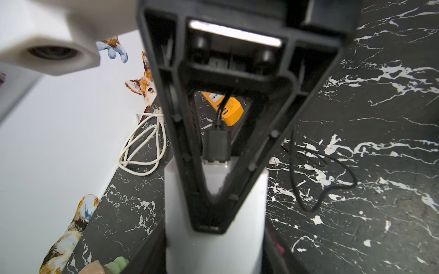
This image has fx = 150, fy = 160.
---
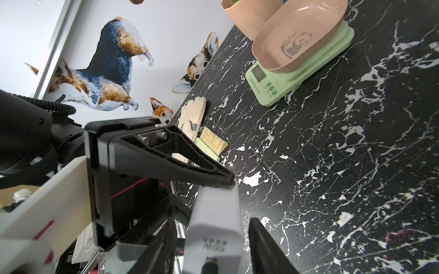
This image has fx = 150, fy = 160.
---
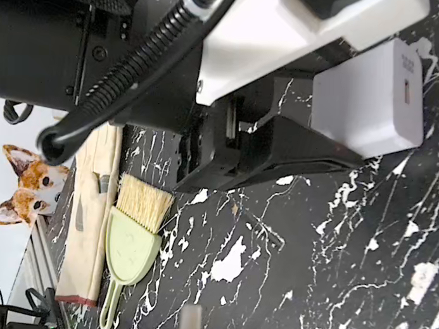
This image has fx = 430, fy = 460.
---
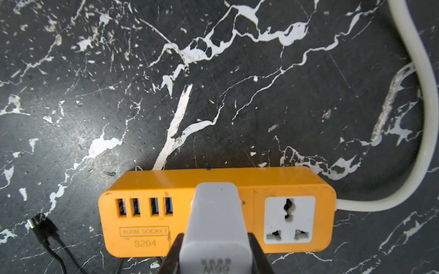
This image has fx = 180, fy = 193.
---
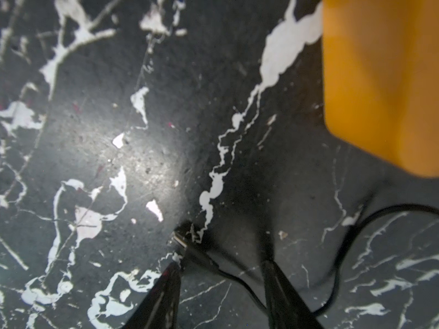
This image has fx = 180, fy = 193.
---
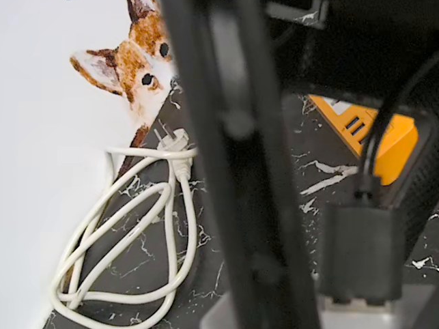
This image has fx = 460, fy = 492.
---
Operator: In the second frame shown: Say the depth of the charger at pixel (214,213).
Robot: about 78 millimeters
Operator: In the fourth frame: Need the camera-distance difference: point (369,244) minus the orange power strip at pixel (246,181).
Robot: about 40 millimeters
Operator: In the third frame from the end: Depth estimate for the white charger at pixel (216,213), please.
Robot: about 91 millimeters
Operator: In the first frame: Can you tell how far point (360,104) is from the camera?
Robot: about 258 millimeters
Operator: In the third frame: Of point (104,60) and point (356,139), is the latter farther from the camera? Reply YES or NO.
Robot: YES
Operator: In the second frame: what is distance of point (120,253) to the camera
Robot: about 116 millimeters
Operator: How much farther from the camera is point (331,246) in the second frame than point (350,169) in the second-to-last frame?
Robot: 131 millimeters
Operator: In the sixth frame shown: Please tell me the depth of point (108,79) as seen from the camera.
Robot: about 623 millimeters
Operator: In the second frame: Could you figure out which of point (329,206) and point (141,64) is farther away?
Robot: point (141,64)
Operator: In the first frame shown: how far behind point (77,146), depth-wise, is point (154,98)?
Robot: about 188 millimeters
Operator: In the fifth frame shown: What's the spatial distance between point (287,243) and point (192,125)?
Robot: about 67 millimeters
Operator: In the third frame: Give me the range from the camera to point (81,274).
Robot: about 519 millimeters
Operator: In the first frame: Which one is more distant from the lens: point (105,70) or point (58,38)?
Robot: point (105,70)
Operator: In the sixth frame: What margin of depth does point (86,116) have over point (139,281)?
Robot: about 137 millimeters
